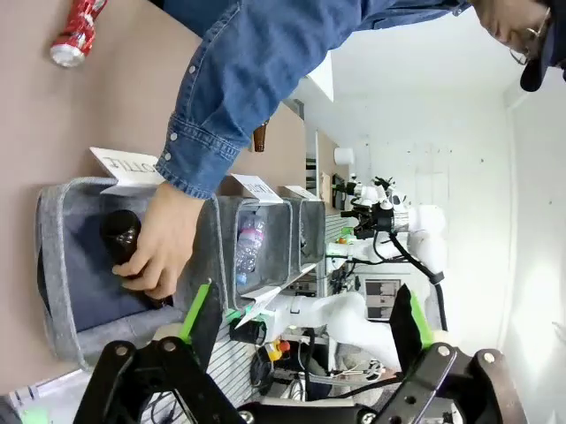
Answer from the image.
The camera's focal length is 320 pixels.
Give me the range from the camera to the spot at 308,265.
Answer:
It's 102.1cm away.
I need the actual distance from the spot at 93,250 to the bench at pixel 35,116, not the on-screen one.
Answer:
I'd say 19.9cm.
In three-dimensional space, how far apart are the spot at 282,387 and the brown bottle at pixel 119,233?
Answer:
About 116.4cm.
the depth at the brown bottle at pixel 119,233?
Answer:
Somewhere near 36.3cm.
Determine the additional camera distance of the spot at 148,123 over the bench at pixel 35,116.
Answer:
Close to 19.3cm.
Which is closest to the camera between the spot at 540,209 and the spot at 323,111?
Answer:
The spot at 540,209 sits closer.
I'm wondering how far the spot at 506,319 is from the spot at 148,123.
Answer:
About 413.5cm apart.
